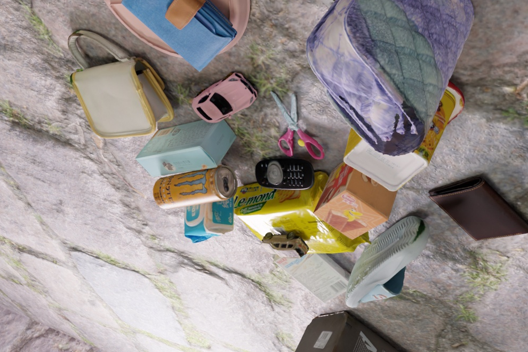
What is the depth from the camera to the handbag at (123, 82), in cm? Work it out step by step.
Edge pixels: (103, 36), (103, 137)
Real span across the line of sight ≈ 16.4 cm
Span in the image = 137 − 36 = 101 px
Focal length ≈ 490 px
Depth = focal length × real span / span in the image = 490 × 16.4 / 101 = 79.6 cm
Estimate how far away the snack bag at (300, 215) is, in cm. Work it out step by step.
Edge pixels: (252, 232), (368, 233)
Real span across the line of sight ≈ 20.8 cm
Span in the image = √((368 − 252)² + (233 − 232)²) = 116 px
Depth = focal length × real span / span in the image = 490 × 20.8 / 116 = 87.9 cm
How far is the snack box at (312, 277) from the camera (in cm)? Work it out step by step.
Edge pixels: (274, 255), (329, 301)
Real span across the line of sight ≈ 14.7 cm
Span in the image = √((329 − 274)² + (301 − 255)²) = 72 px
Depth = focal length × real span / span in the image = 490 × 14.7 / 72 = 100.0 cm
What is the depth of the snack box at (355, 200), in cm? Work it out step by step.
Edge pixels: (325, 186), (387, 221)
Real span across the line of sight ≈ 10.5 cm
Span in the image = √((387 − 325)² + (221 − 186)²) = 71 px
Depth = focal length × real span / span in the image = 490 × 10.5 / 71 = 72.5 cm
